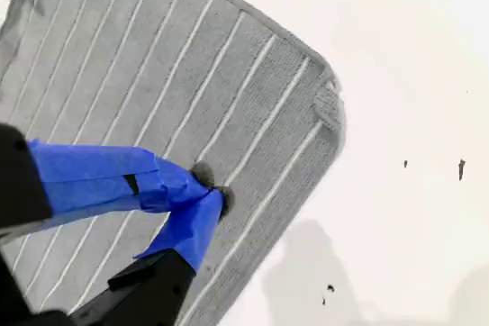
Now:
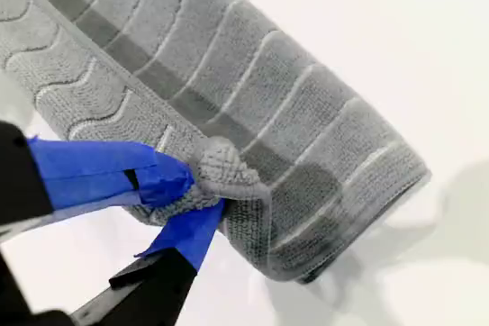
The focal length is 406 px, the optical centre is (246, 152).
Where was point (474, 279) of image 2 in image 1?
out of view
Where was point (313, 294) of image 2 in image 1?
out of view
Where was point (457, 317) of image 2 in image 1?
out of view
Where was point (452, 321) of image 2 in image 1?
out of view
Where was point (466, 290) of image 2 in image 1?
out of view
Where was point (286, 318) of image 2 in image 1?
out of view
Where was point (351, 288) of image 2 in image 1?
out of view
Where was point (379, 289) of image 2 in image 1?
out of view
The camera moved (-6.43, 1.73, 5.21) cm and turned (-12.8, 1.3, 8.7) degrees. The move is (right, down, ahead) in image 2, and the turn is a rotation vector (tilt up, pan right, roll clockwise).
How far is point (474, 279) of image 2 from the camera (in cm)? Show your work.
In image 1: out of view, so can't triangulate
Depth by eye ≈ 18.6 cm
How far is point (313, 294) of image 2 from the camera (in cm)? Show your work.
In image 1: out of view, so can't triangulate
Depth by eye ≈ 22.6 cm
